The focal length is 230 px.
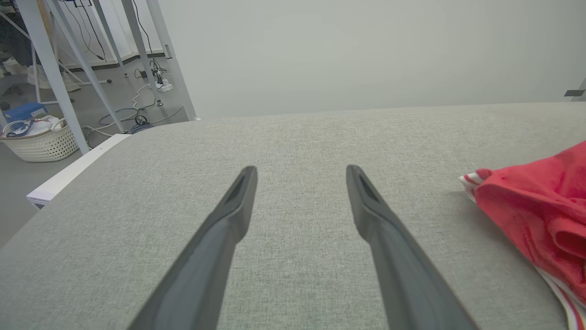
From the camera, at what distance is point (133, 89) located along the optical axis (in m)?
1.79

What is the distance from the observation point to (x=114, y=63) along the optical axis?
7.307 ft

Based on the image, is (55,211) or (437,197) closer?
(437,197)

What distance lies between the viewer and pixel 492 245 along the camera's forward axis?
0.582 feet

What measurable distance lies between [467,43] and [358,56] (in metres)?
0.28

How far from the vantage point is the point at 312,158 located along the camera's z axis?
28.5 centimetres

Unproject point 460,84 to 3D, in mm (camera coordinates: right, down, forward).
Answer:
(470, -201, 612)

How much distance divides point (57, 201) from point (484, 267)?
477mm

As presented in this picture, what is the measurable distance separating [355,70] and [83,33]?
2.65 m

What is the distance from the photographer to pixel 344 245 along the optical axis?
19.0cm

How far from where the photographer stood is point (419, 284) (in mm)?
57

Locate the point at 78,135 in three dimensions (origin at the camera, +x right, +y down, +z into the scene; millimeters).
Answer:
(-894, -86, 888)

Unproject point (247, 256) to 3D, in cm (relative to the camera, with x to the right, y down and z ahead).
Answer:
(-3.9, 8.6, 18.9)

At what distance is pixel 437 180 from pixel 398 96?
47.0cm

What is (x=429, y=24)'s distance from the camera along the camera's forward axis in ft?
1.74

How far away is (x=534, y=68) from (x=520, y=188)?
2.292 ft

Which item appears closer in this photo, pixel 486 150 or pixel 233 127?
pixel 486 150

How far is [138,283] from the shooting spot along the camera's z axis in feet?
0.59

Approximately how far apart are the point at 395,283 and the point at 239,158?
26.0 centimetres

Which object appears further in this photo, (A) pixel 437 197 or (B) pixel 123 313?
(A) pixel 437 197

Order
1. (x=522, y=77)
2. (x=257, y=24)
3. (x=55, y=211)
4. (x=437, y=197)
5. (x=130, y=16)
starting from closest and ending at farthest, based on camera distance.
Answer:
1. (x=437, y=197)
2. (x=55, y=211)
3. (x=257, y=24)
4. (x=522, y=77)
5. (x=130, y=16)

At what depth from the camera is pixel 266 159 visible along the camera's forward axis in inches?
11.48

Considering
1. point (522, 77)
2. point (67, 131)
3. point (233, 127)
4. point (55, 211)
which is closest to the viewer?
point (55, 211)
